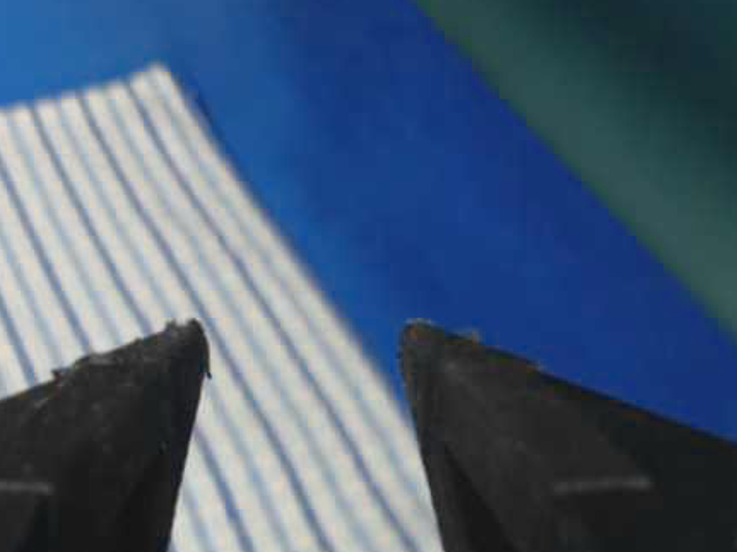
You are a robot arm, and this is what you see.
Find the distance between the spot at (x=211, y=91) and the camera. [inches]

24.4

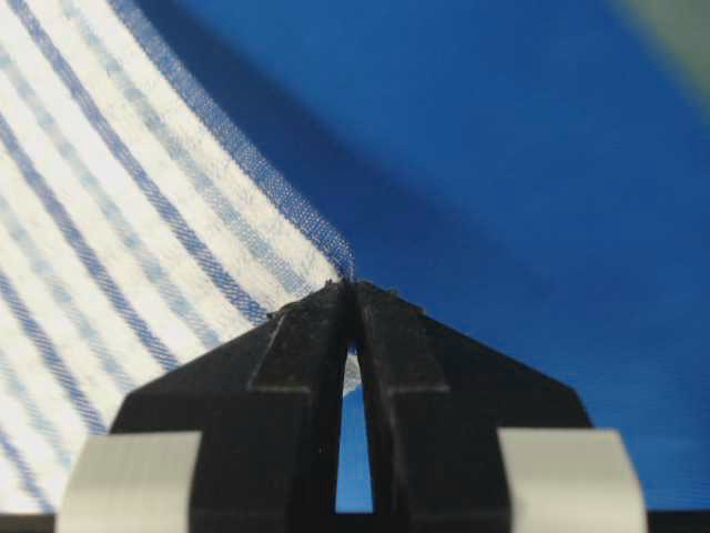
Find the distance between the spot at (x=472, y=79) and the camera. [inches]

8.8

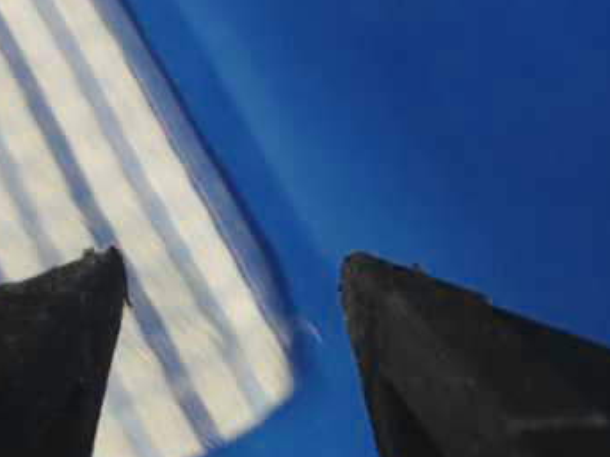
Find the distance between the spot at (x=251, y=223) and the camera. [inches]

10.8

